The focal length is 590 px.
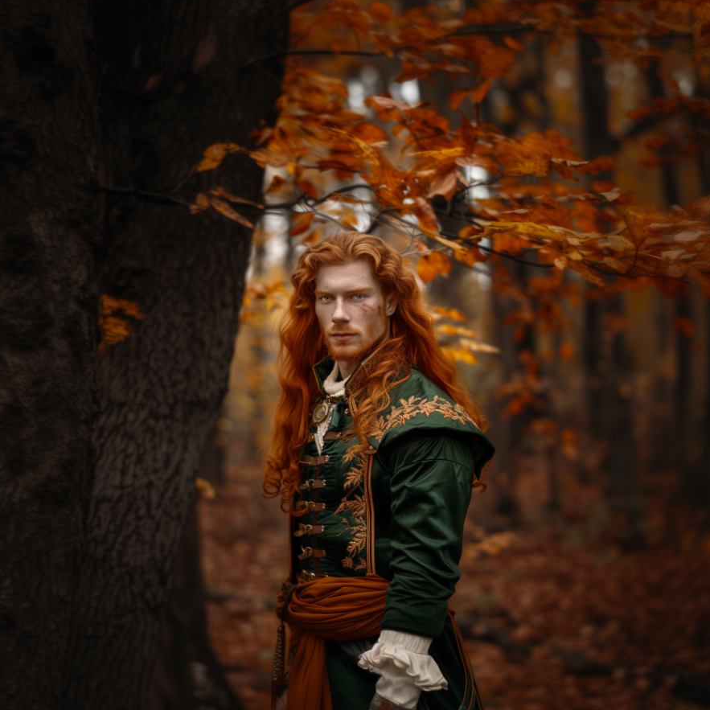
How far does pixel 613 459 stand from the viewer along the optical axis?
939cm

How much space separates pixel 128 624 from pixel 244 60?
2.58 metres

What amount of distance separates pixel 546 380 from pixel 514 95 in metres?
5.26

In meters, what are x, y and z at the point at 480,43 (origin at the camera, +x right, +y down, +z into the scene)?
(0.59, -1.47, 2.80)

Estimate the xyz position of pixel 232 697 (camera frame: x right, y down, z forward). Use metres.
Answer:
(-0.97, 2.73, 4.67)

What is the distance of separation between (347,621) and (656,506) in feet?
34.1

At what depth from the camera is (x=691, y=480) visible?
399 inches

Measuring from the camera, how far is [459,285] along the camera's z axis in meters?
7.93

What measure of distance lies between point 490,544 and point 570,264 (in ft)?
9.69

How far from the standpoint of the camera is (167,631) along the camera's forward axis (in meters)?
4.13

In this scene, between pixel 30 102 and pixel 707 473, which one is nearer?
pixel 30 102

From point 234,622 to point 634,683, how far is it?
166 inches

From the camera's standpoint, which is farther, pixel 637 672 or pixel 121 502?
pixel 637 672

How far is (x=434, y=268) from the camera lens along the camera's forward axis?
2579mm

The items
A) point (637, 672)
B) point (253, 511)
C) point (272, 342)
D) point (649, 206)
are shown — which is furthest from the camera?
point (253, 511)

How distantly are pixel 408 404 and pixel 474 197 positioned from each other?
1.58m

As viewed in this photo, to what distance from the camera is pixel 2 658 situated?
178 cm

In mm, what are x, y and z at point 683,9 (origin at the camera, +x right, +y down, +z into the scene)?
(1601, -1686, 2911)

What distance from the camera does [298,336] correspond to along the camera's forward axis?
2.42m

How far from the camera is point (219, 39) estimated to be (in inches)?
104

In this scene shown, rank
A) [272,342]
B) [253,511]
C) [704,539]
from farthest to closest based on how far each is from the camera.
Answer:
1. [253,511]
2. [704,539]
3. [272,342]

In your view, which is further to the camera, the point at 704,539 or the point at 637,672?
the point at 704,539

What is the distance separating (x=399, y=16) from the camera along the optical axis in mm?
3944
